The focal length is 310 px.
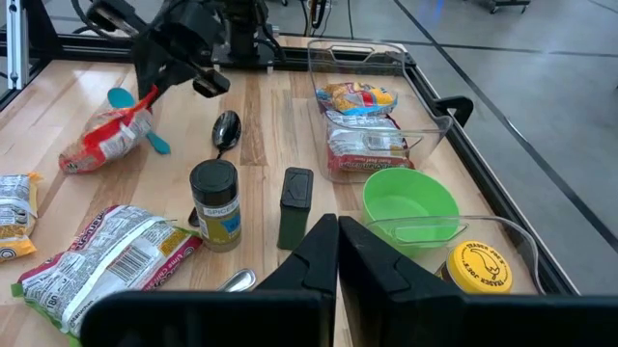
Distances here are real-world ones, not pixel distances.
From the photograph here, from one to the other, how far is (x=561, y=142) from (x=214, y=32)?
8.760 ft

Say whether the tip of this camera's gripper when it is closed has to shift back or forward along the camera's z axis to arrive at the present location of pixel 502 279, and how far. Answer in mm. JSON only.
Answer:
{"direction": "forward", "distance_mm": 134}

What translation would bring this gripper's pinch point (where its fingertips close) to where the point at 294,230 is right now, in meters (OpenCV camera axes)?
(-0.028, 0.041, 0.230)

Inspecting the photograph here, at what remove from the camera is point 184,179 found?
16.77 inches

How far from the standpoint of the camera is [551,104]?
8.584 feet

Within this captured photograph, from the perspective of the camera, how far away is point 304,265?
69mm

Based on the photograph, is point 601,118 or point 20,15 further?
point 601,118

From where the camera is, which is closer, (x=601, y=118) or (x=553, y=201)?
(x=553, y=201)

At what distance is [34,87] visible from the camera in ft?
1.75

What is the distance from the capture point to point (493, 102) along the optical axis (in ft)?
8.31

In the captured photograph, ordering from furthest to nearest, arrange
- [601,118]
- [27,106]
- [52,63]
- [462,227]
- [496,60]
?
[496,60] → [601,118] → [52,63] → [27,106] → [462,227]

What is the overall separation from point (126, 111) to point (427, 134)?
1.250 feet

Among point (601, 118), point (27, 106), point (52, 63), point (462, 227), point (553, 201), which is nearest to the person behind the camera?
point (462, 227)

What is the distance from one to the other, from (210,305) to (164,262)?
0.31 meters

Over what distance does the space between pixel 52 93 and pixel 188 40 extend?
1.036 feet

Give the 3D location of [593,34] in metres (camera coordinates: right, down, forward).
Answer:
(3.522, -1.763, 3.878)

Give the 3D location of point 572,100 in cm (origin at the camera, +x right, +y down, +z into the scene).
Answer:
(228.4, -65.6, 270.9)

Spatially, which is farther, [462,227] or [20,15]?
[20,15]

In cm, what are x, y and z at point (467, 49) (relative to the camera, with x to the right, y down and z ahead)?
(165.6, -132.6, 326.7)

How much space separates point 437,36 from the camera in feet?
11.29

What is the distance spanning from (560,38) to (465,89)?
2230 mm

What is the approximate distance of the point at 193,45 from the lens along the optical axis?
0.40 metres

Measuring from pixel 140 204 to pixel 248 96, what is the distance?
28.5 cm

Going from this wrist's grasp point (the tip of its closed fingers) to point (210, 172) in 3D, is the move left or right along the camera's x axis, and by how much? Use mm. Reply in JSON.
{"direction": "left", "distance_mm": 105}

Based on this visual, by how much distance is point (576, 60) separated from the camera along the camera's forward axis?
131.27 inches

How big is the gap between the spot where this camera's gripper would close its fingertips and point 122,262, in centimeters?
26.7

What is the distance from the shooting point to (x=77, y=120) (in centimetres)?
48.5
